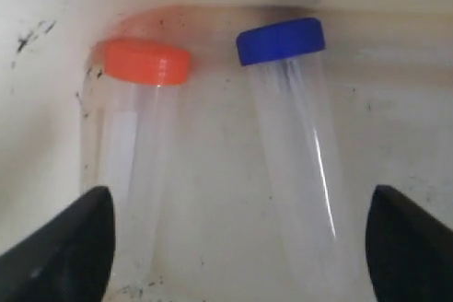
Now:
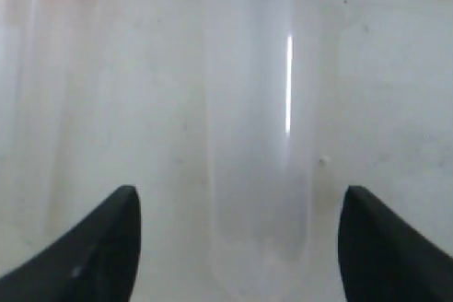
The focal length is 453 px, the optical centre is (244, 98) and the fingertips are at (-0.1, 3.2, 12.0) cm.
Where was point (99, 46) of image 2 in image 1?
[192, 125]
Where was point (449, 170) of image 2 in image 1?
[434, 203]
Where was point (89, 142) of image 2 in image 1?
[186, 190]
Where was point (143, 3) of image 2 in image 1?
[219, 95]
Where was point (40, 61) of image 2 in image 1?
[155, 139]
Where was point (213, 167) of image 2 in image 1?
[275, 204]
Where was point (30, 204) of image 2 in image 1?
[142, 235]
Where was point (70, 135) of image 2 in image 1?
[173, 186]
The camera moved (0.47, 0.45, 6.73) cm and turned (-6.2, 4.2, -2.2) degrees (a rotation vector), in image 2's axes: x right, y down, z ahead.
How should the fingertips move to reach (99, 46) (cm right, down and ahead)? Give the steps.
Match in image 1: (192, 125)
Lens distortion: small
Corrected for the turn = (192, 125) rotated by (6.2, -4.2, 2.2) degrees = (158, 73)
Disparity in x = 158 − 99 = 59 px
Pixels from centre = 158 − 244 = -86 px
Depth = (focal length × move right − pixels from centre × move ahead) / disparity = (453 × 0.47 − (-86) × 6.73) / 59 = (212.91 − (-578.78)) / 59 = 791.69 / 59 = 13.4 cm
Right of the camera = (x − centre x) × depth / focal length = (99 − 244) × 13.4 / 453 = -4.3 cm
Down from the camera = (y − centre y) × depth / focal length = (46 − 98) × 13.4 / 453 = -1.5 cm
From the fingertips = (right, down, depth) − fingertips = (-4.3, -1.5, 13.4) − (-0.1, 3.2, 12.0) = (-4.2, -4.7, 1.4) cm
Is that point where the fingertips would close? no
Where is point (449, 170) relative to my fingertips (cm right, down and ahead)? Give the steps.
Match in image 1: (434, 203)
Lens distortion: small
Corrected for the turn = (434, 203) rotated by (6.2, -4.2, 2.2) degrees = (390, 157)
Disparity in x = 390 − 449 = -59 px
Pixels from centre = 390 − 244 = 146 px
Depth = (focal length × move right − pixels from centre × move ahead) / disparity = (453 × 0.47 − 146 × 6.73) / (-59) = (212.91 − 982.58) / (-59) = -769.67 / (-59) = 13.0 cm
Right of the camera = (x − centre x) × depth / focal length = (449 − 244) × 13.0 / 453 = 5.9 cm
Down from the camera = (y − centre y) × depth / focal length = (170 − 98) × 13.0 / 453 = 2.1 cm
From the fingertips = (right, down, depth) − fingertips = (5.9, 2.1, 13.0) − (-0.1, 3.2, 12.0) = (6.0, -1.1, 1.0) cm
Is that point where the fingertips would close? no
